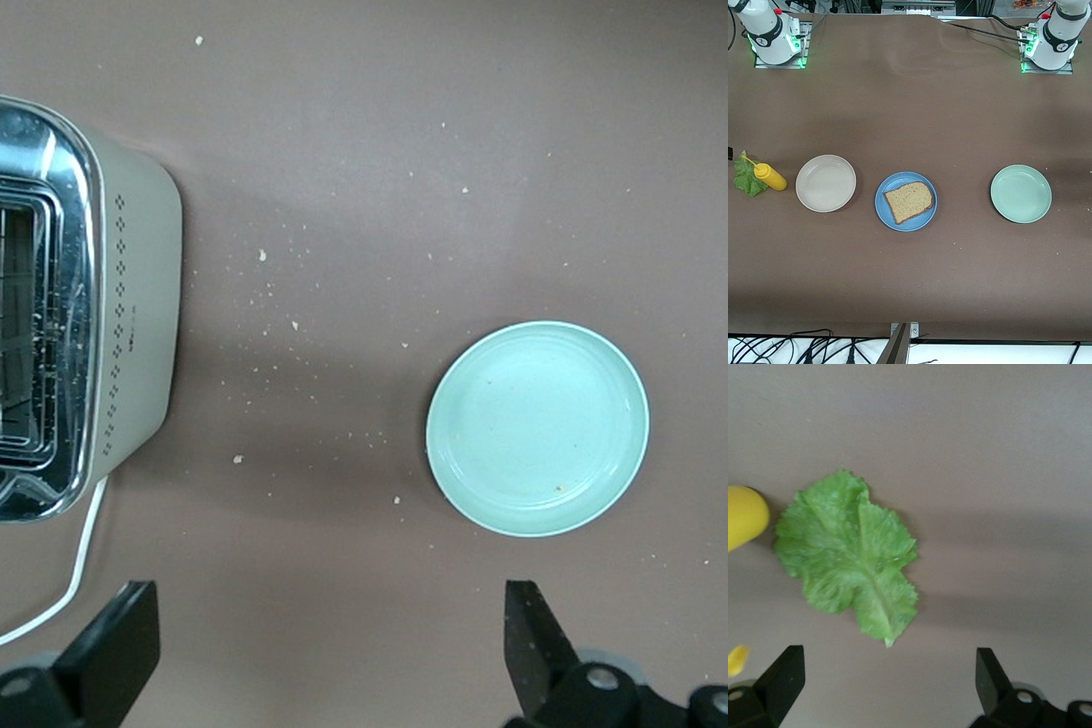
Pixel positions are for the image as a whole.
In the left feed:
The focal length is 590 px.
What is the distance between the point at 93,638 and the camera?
11.9cm

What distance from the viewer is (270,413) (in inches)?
20.89

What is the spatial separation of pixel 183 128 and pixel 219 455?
283 millimetres

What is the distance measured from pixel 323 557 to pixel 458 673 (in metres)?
0.185

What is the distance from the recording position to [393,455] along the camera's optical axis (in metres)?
0.540

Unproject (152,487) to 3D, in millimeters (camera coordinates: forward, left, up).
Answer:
(541, 195, -114)

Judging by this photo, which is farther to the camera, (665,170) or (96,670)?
(665,170)

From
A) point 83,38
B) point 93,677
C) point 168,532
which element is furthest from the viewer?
point 168,532

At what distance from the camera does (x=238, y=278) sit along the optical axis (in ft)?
1.669

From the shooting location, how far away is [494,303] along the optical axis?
0.517 meters

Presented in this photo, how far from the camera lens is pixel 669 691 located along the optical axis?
590mm

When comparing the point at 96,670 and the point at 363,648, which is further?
the point at 363,648

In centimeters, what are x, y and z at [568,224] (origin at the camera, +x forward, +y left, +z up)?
(50.6, -17.6, 12.0)

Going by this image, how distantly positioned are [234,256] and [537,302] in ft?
0.876

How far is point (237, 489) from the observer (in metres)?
0.543

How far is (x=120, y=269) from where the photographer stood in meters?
0.361

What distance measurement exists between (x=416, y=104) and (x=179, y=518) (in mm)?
423
